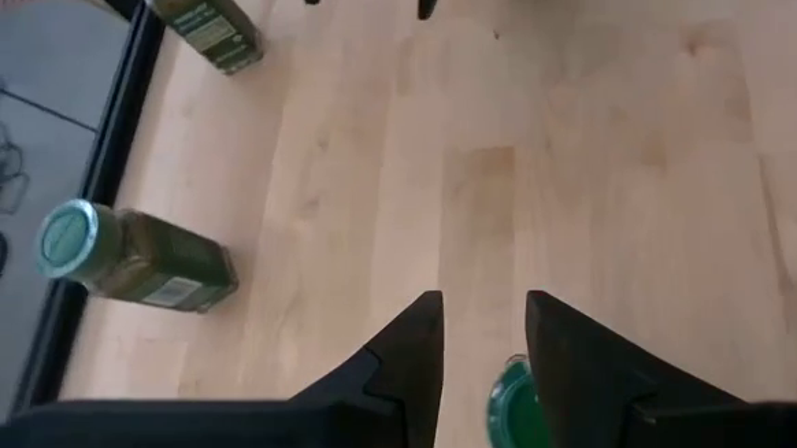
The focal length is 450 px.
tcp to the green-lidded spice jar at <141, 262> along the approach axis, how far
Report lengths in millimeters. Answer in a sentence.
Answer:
Counting only the direction the gripper points, the green-lidded spice jar at <141, 262> is ahead of the jaw tips by 134 mm.
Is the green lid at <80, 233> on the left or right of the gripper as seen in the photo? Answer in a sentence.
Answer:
In the photo, the green lid at <80, 233> is found to the left of the gripper.
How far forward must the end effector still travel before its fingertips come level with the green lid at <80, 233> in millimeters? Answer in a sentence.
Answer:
Moving straight along its axis, the tool tip reaches the level of the green lid at <80, 233> after 120 mm.
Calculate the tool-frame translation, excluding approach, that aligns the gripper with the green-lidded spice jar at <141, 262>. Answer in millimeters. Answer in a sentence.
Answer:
It's 182 mm left and 42 mm down in the gripper's frame.
